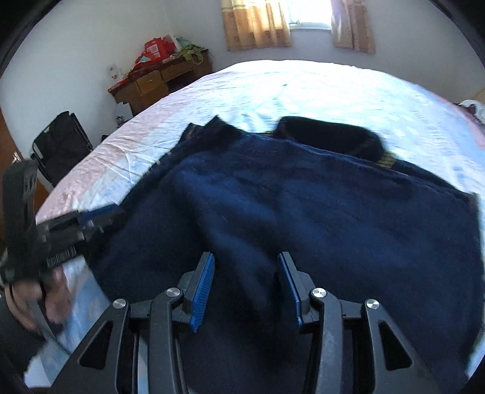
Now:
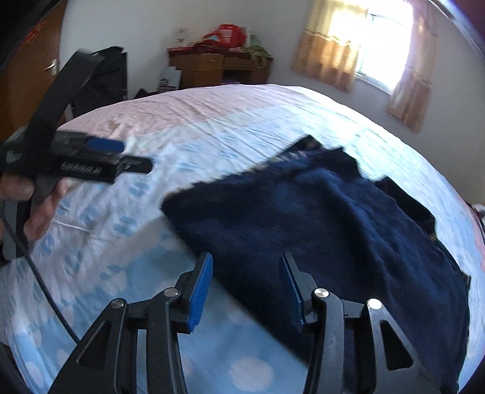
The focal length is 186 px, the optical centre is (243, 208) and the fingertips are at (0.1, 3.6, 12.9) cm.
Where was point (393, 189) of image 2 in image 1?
[299, 127]
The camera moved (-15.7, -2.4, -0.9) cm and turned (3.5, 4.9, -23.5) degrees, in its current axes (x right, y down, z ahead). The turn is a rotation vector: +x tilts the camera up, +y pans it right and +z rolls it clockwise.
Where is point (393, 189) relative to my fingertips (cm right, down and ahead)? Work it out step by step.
Match in image 1: (299, 127)
Lens distortion: too large to triangulate
Estimated depth ≈ 22.4 cm
Right of the camera ≈ 24.1 cm
Down from the camera ≈ -2.9 cm
Offset = (right, down, depth) - fingertips = (24.1, -2.9, 22.4) - (0.1, 3.6, 12.9) = (24.0, -6.5, 9.5) cm
Between the fingers? no
